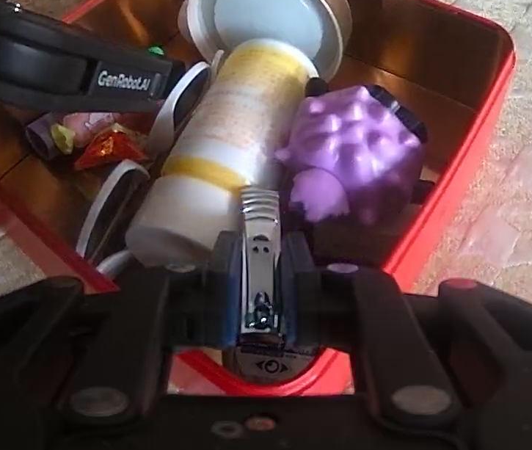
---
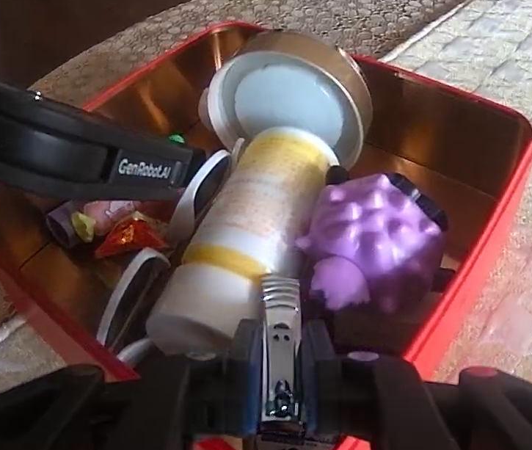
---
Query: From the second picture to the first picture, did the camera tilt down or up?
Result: down
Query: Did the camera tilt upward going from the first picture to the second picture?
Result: yes
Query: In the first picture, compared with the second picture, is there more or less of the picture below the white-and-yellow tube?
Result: more
